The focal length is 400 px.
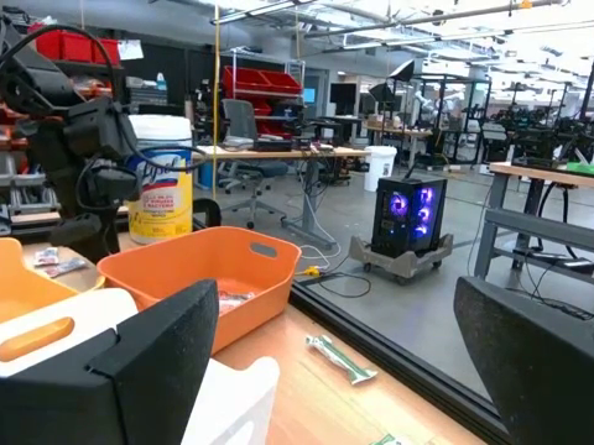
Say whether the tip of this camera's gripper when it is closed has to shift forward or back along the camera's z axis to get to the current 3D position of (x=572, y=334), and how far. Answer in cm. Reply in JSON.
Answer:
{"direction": "back", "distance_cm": 3.9}

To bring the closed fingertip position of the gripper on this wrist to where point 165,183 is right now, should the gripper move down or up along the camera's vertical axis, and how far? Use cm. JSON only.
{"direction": "up", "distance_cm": 8.2}

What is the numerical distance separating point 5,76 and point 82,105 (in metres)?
0.090

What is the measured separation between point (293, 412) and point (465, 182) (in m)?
5.138

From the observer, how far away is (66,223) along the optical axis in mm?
494

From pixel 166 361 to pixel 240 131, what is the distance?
318.3cm

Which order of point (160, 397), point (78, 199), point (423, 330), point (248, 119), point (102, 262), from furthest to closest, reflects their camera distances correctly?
point (248, 119)
point (423, 330)
point (78, 199)
point (102, 262)
point (160, 397)

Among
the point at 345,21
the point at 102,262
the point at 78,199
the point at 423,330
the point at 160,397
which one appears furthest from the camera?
the point at 345,21

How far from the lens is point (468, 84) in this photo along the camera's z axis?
4.998 metres

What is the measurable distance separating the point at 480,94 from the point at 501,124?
1.813 feet

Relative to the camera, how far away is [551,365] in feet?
0.233

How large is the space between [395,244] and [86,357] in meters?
2.545

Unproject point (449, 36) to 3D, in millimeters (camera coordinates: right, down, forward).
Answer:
(1924, -2346, 5033)

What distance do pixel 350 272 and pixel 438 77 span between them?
353.6 cm

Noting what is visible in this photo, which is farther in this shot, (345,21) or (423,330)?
(345,21)

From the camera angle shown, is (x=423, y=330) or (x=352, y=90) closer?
(x=423, y=330)

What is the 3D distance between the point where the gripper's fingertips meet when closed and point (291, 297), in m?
0.400

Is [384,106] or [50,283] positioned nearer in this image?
[50,283]

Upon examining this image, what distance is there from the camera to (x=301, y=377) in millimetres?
376

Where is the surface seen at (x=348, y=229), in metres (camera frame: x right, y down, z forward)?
(0.435, 0.058, 3.419)

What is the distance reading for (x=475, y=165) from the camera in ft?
16.091

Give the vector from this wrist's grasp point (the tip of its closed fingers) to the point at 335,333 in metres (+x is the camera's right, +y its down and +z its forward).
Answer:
(0.032, 0.103, 0.331)

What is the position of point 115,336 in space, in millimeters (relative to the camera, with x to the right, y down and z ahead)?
(-32, 20, 71)

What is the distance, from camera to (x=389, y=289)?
2.424m

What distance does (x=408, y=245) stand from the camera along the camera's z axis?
8.181 feet

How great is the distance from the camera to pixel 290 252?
500 mm

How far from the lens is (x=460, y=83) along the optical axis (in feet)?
16.394
